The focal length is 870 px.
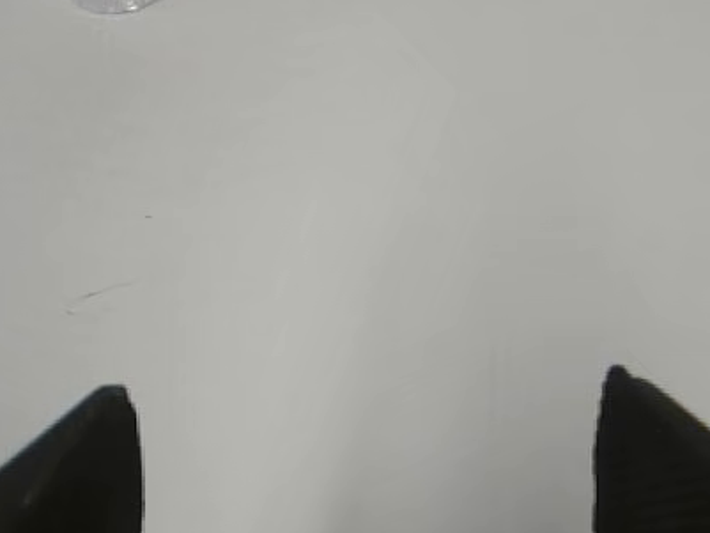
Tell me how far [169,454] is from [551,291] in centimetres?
17.3

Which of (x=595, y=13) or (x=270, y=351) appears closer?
(x=270, y=351)

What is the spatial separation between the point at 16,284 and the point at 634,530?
33.1 cm

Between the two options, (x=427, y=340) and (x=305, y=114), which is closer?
(x=427, y=340)

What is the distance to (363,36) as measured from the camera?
461 millimetres

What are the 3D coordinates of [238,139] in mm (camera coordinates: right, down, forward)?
(-57, -62, 424)

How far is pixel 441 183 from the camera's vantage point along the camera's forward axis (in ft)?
1.34

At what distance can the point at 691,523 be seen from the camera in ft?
0.29

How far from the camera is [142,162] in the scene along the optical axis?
1.369 feet

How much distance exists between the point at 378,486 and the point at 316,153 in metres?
0.17

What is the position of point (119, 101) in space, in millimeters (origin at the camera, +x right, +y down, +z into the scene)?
(-118, -83, 438)

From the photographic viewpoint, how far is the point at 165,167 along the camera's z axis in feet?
1.36

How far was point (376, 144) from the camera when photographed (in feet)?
1.38

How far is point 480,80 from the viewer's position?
443 millimetres

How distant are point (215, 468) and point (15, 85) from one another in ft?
0.76

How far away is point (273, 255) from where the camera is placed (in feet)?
1.27

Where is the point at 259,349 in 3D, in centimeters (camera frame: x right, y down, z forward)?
(-4.0, 3.5, 36.4)

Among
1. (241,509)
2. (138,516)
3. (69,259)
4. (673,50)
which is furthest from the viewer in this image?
(673,50)

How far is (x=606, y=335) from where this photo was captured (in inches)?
14.32

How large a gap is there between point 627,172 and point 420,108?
4.14 inches

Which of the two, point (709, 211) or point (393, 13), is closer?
point (709, 211)

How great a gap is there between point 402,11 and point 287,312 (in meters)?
0.20

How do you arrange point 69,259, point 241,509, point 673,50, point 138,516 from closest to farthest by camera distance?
point 138,516 → point 241,509 → point 69,259 → point 673,50
